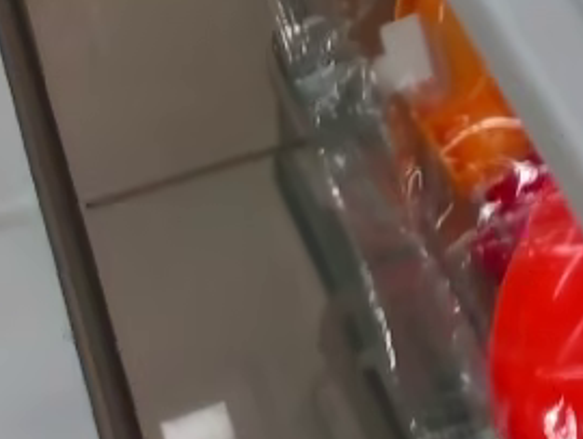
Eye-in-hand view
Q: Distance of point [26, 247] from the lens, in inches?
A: 19.4 in
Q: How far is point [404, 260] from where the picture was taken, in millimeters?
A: 274 mm
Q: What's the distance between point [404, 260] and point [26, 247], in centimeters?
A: 24.9 cm
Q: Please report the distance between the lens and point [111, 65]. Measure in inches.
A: 13.1 in
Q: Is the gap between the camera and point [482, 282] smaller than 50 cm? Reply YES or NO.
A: YES
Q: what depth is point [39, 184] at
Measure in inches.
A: 9.4 in
